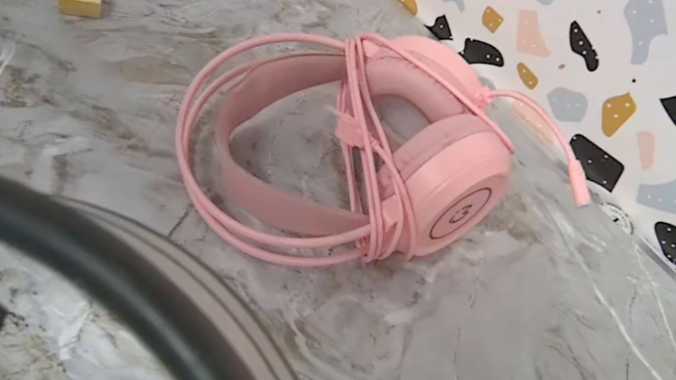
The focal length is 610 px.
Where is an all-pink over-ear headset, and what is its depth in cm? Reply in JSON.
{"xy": [427, 187], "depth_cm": 37.6}
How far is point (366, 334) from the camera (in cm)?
40.2
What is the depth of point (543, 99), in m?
0.588
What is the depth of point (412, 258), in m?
0.446
